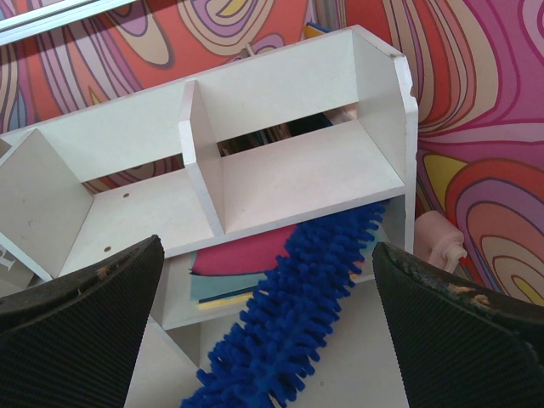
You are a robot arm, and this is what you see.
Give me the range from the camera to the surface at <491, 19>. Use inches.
12.4
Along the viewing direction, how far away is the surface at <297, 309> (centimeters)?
29.1
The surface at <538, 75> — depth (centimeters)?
29.4
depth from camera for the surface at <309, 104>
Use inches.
15.8
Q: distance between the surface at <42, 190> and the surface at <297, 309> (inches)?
11.8
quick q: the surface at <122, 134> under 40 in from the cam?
yes
